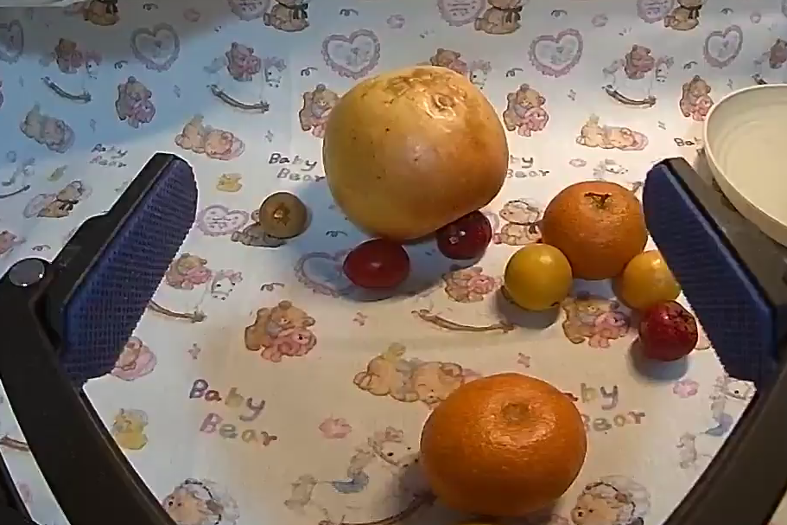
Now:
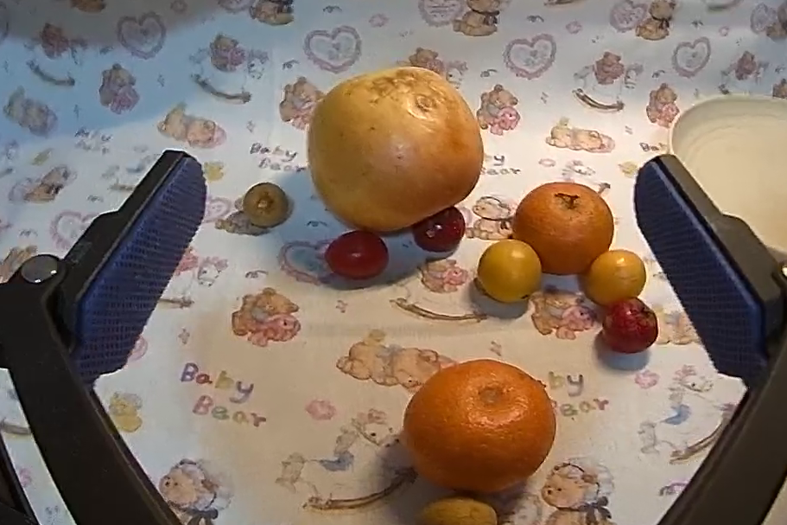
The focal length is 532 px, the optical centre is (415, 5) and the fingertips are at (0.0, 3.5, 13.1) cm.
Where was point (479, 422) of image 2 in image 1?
[501, 442]
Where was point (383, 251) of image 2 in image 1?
[405, 260]
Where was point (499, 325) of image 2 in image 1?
[528, 335]
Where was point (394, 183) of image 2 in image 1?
[411, 187]
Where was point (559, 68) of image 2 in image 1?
[587, 64]
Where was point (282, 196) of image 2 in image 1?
[300, 206]
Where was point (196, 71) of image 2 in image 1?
[212, 81]
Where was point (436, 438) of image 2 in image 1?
[454, 459]
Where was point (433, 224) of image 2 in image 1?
[456, 230]
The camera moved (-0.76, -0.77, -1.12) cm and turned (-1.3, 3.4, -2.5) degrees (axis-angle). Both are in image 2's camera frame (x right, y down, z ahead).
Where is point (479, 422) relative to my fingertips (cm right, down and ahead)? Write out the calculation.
Match in image 1: (501, 442)
Lens distortion: noticeable, but triangulation still works here
With the camera's turn undone = (501, 442) rotated by (1.3, -3.4, 2.5) degrees = (449, 422)
Disparity in x = 449 - 479 = -30 px
Pixels from centre = 449 - 415 = 34 px
Depth = (focal length * move right - pixels from centre * move ahead) / disparity = (532 * (-0.76) - 34 * (-1.12)) / (-30) = (-404.32 - (-38.08)) / (-30) = -366.24 / (-30) = 12.2 cm
Right of the camera ~ 1.9 cm
Down from the camera ~ 12.4 cm
Offset = (right, down, depth) - fingertips = (1.9, 12.4, 12.2) - (0.0, 3.5, 13.1) = (1.9, 8.9, -0.9) cm
Between the fingers? no
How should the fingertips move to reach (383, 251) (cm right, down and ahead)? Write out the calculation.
Match in image 1: (405, 260)
Lens distortion: noticeable, but triangulation still works here
With the camera's turn undone = (405, 260) rotated by (1.3, -3.4, 2.5) degrees = (363, 245)
Disparity in x = 363 - 383 = -20 px
Pixels from centre = 363 - 415 = -52 px
Depth = (focal length * move right - pixels from centre * move ahead) / disparity = (532 * (-0.76) - (-52) * (-1.12)) / (-20) = (-404.32 - 58.24) / (-20) = -462.56 / (-20) = 23.1 cm
Right of the camera ~ -1.5 cm
Down from the camera ~ 11.5 cm
Offset = (right, down, depth) - fingertips = (-1.5, 11.5, 23.1) - (0.0, 3.5, 13.1) = (-1.5, 8.0, 10.0) cm
Between the fingers? no
